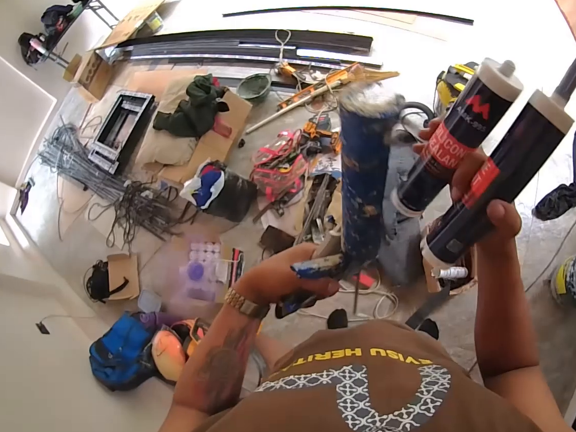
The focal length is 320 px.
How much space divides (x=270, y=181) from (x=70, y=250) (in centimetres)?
180.2

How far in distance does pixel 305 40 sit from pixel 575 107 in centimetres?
198.7

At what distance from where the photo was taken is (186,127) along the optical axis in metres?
1.620

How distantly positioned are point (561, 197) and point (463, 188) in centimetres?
154.7

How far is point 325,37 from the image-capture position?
1979mm

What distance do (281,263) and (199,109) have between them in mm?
1367

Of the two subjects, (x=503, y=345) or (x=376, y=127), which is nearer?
(x=376, y=127)

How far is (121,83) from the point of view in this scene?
2.668 meters

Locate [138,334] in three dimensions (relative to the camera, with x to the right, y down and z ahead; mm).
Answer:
(-840, 652, 1523)

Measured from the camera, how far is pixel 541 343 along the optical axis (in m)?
1.055

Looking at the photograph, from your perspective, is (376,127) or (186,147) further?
(186,147)

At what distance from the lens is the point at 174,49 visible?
2.592 m

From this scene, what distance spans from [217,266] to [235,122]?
77.8 cm

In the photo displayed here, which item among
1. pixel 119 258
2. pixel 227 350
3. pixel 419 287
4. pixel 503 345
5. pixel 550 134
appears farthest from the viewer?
pixel 119 258

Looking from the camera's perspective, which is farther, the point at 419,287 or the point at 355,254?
the point at 419,287

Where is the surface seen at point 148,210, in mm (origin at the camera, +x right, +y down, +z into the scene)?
(-962, -37, 2017)

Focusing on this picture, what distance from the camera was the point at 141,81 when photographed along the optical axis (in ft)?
8.141

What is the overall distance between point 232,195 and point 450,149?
4.999ft

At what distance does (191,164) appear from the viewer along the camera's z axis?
1.596 m

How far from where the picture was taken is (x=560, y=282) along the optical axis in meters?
0.995

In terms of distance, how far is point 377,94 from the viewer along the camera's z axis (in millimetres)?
1573

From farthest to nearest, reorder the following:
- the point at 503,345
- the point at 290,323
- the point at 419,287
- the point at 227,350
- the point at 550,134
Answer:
the point at 290,323, the point at 419,287, the point at 227,350, the point at 503,345, the point at 550,134

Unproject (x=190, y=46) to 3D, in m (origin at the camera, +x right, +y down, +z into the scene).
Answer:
(-0.918, -1.540, 2.484)
